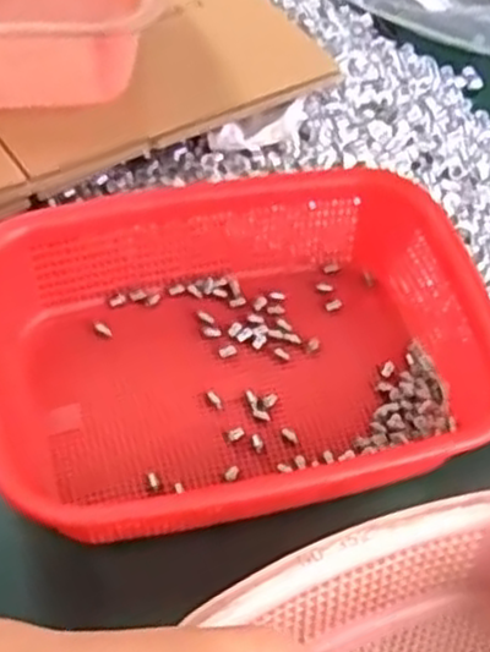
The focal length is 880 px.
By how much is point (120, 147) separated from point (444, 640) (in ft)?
1.280

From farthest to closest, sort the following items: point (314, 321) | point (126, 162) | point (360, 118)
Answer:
point (360, 118) > point (126, 162) > point (314, 321)

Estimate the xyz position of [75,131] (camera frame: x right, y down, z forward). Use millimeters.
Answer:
(-114, -128, 622)

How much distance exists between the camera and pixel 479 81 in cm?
77.5

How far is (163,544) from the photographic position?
0.495m

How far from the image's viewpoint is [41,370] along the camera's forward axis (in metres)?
0.537

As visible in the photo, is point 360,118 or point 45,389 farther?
point 360,118

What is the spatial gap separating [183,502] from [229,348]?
0.154m

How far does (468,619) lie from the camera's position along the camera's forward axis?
1.468ft

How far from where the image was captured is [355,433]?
524 millimetres

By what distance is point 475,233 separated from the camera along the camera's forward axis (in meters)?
0.639

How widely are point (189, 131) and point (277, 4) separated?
21.4 centimetres

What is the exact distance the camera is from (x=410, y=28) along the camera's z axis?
77.8 cm

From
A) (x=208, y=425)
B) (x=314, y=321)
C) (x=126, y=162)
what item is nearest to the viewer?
(x=208, y=425)

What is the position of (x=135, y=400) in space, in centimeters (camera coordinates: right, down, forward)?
(-6.7, 4.6, 53.5)

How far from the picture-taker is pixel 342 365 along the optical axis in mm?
552

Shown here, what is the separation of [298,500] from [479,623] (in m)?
0.121

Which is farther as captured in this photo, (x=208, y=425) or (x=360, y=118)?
(x=360, y=118)

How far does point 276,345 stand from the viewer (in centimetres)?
56.2

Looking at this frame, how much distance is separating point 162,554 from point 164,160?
0.996 ft

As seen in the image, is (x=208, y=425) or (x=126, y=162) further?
(x=126, y=162)

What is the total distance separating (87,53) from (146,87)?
98mm

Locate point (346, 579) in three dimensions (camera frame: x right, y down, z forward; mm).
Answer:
(48, 121, 404)
